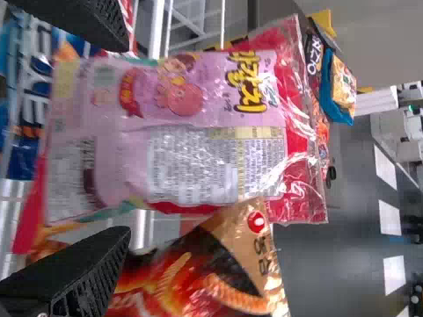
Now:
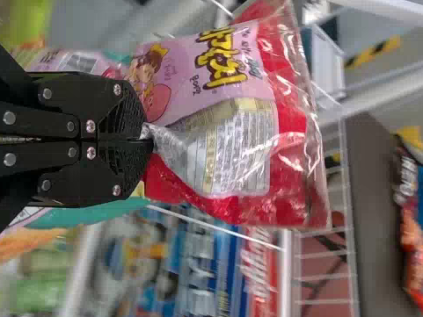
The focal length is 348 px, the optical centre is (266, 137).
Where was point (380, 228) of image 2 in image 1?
hidden
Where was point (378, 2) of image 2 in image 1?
out of view
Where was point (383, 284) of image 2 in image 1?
hidden
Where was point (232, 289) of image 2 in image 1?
hidden
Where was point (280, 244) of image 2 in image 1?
hidden
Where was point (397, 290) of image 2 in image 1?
hidden
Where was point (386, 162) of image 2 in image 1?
hidden
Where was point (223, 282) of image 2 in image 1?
hidden
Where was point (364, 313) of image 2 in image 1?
hidden
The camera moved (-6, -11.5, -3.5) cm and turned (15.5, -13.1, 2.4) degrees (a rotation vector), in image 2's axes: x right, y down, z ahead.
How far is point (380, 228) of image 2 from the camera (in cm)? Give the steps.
Same point in image 1: hidden, so can't triangulate
Depth ~ 108.8 cm
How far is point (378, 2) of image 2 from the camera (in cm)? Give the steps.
Same point in image 1: out of view, so can't triangulate
Depth ~ 32.4 cm
